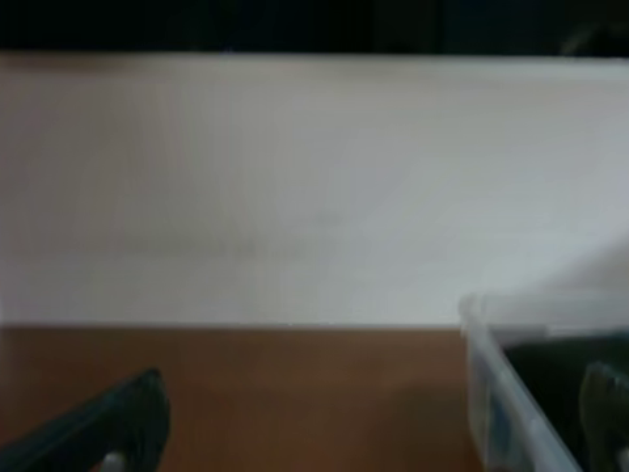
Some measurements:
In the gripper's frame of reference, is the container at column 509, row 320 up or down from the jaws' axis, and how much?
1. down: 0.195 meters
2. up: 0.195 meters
1
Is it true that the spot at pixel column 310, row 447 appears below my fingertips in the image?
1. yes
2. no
1
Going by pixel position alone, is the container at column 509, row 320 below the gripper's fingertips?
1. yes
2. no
2
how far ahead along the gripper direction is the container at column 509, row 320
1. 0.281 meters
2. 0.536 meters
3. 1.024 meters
1
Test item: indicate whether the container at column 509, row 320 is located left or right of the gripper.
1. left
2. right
2
